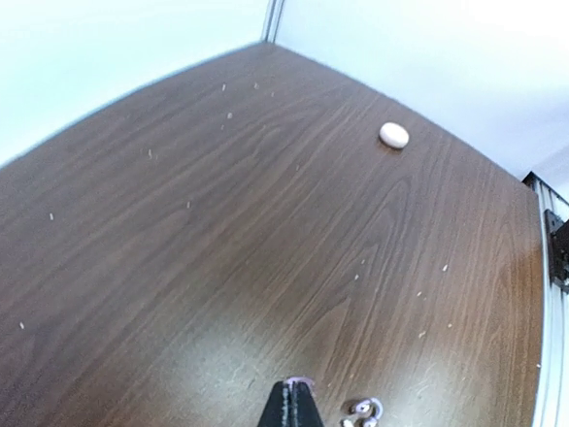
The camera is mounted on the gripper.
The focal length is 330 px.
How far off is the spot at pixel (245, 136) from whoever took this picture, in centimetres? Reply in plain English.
The spot at pixel (245, 136) appears at a camera distance of 43.5 cm.
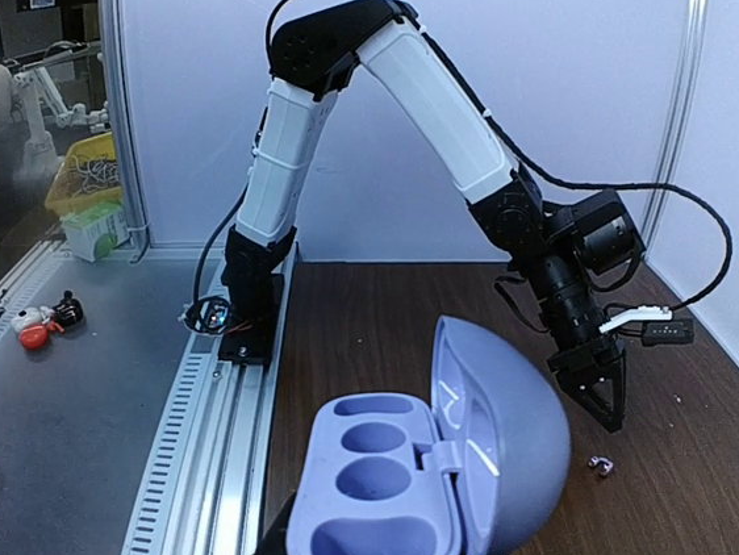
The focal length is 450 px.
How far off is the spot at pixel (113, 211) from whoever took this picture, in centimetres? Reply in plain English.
The spot at pixel (113, 211) appears at a camera distance of 73.9 cm.
